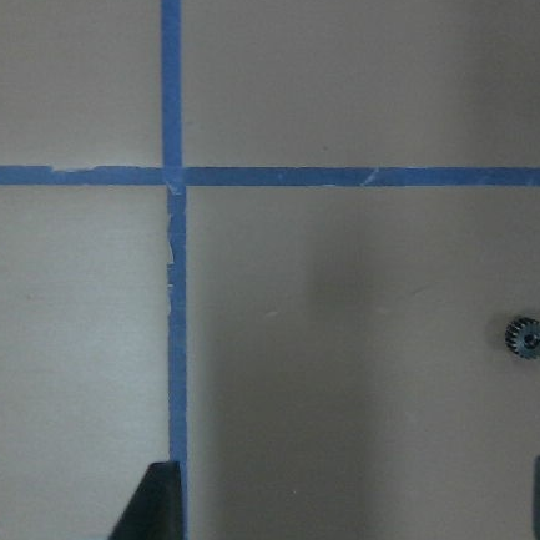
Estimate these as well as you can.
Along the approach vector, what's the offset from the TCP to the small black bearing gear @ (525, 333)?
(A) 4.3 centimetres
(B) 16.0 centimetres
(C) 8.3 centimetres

B

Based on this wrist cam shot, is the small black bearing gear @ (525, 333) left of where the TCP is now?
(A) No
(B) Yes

A

